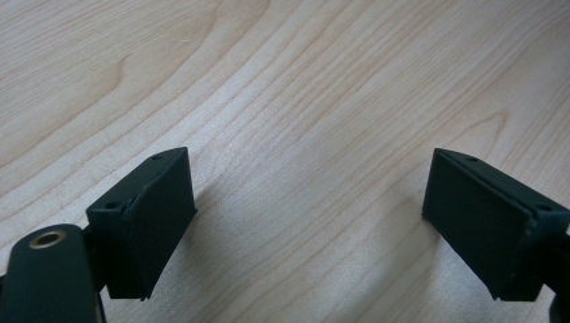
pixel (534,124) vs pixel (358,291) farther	pixel (534,124)
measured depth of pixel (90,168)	109 mm
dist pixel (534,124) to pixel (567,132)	12 mm
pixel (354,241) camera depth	97 mm
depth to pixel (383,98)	123 mm
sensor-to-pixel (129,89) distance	125 mm
